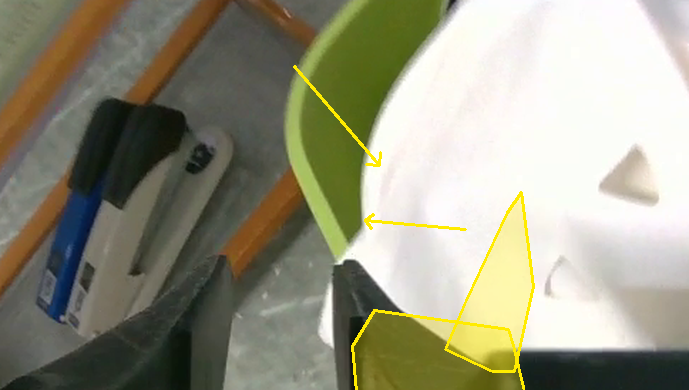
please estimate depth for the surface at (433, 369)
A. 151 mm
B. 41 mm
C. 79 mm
C
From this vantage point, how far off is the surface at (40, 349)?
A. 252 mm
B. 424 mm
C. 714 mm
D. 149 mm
B
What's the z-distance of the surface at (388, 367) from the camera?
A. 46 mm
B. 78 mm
B
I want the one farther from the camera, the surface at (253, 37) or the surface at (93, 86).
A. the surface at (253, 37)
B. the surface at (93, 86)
B
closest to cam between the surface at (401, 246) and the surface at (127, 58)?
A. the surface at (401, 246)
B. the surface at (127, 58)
A
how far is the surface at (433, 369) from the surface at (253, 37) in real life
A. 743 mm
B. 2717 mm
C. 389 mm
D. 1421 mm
C
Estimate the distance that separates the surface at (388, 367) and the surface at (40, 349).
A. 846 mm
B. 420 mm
B
